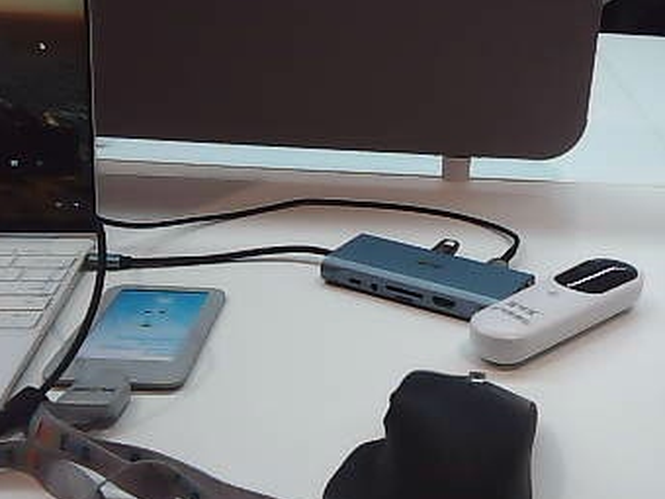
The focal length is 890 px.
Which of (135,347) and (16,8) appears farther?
(16,8)

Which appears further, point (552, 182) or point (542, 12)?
point (552, 182)

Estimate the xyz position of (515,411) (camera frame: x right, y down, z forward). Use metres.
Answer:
(0.075, 0.067, 0.356)

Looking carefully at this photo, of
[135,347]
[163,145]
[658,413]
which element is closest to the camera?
[658,413]

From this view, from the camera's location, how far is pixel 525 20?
2.223 feet

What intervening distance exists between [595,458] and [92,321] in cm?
27.8

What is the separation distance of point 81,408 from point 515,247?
30.2 cm

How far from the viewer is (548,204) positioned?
0.69 metres

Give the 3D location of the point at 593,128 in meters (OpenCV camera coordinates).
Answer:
(0.264, -0.123, 0.890)

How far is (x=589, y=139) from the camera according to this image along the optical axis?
33.58 inches

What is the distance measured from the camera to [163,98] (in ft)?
2.41

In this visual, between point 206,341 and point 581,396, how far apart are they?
0.20 m

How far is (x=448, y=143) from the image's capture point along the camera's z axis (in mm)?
722

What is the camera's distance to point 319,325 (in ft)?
1.65

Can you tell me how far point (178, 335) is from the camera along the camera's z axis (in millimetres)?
482

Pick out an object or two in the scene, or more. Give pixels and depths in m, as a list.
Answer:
- mouse [439,470]: 0.325 m

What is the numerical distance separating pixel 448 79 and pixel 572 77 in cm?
9.6

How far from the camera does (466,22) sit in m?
0.68
